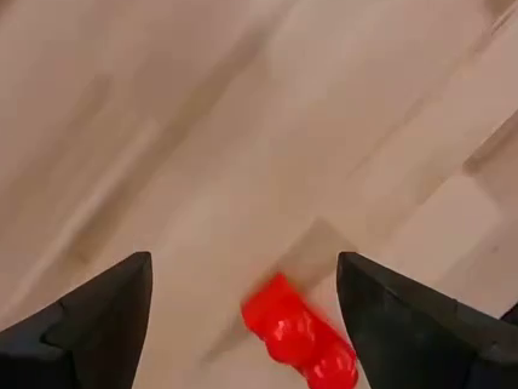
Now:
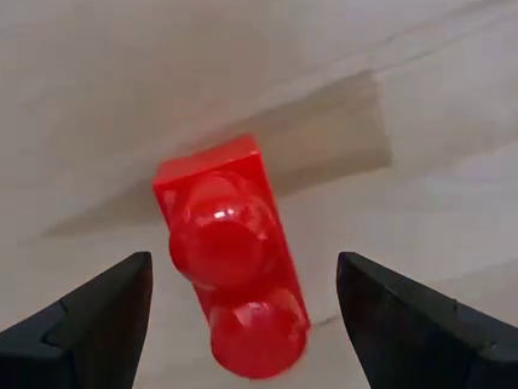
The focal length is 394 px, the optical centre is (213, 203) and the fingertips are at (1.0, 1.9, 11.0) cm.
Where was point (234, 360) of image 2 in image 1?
out of view
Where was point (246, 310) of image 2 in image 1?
[318, 367]
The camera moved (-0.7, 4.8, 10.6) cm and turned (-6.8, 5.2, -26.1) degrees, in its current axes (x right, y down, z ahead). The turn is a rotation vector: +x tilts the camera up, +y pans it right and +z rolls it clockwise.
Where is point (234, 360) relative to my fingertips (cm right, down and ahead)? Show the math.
In image 1: out of view, so can't triangulate
Depth ≈ 10.0 cm
Right of the camera = (x − centre x) × depth ÷ focal length = (234 − 213) × 10.0 ÷ 394 = 0.5 cm
Down from the camera = (y − centre y) × depth ÷ focal length = (360 − 203) × 10.0 ÷ 394 = 4.0 cm
Offset = (right, down, depth) − fingertips = (0.5, 4.0, 10.0) − (1.0, 1.9, 11.0) = (-0.5, 2.1, -1.0) cm
Between the fingers? maybe
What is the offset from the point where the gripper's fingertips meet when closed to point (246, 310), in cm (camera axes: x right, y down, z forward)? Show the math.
In image 1: (318, 367)
Lens distortion: too large to triangulate
Depth ≈ 9.6 cm
Right of the camera = (x − centre x) × depth ÷ focal length = (246 − 213) × 9.6 ÷ 394 = 0.8 cm
Down from the camera = (y − centre y) × depth ÷ focal length = (310 − 203) × 9.6 ÷ 394 = 2.6 cm
Offset = (right, down, depth) − fingertips = (0.8, 2.6, 9.6) − (1.0, 1.9, 11.0) = (-0.2, 0.7, -1.4) cm
Between the fingers? yes
